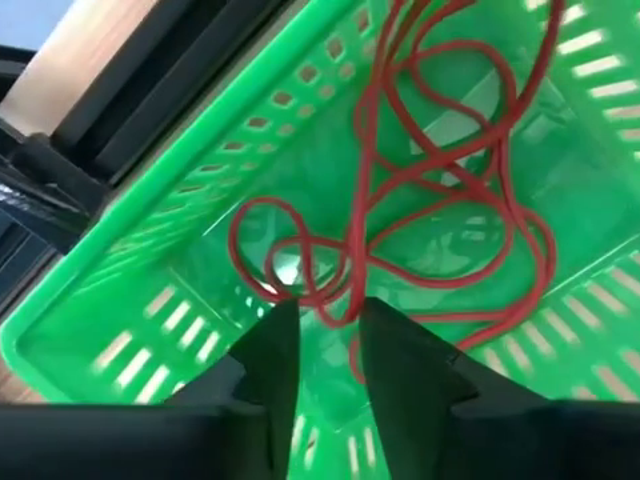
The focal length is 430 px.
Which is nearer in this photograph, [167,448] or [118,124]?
[167,448]

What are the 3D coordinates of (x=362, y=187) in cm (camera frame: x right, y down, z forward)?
(1.2, -1.5, 12.7)

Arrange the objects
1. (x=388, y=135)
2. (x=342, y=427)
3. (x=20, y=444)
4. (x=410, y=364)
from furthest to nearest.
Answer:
1. (x=342, y=427)
2. (x=388, y=135)
3. (x=410, y=364)
4. (x=20, y=444)

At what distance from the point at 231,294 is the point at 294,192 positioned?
0.040m

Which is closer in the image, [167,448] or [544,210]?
[167,448]

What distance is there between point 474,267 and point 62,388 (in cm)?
11.6

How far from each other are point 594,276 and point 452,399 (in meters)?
0.095

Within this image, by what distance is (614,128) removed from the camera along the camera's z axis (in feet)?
0.374

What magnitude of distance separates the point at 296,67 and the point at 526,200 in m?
0.086

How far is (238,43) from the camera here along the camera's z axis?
10.9cm

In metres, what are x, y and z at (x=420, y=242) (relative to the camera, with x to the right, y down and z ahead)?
(0.030, 0.001, 0.133)

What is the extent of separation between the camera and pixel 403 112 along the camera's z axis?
4.75 inches

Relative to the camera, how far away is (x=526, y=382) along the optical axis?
122 millimetres

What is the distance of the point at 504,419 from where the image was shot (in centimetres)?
4.8

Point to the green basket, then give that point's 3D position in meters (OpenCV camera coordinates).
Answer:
[199, 279], at (-0.040, 0.013, 0.139)

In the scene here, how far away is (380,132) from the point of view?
0.124m

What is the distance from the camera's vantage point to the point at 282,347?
0.076m

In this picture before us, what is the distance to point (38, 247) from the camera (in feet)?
0.414
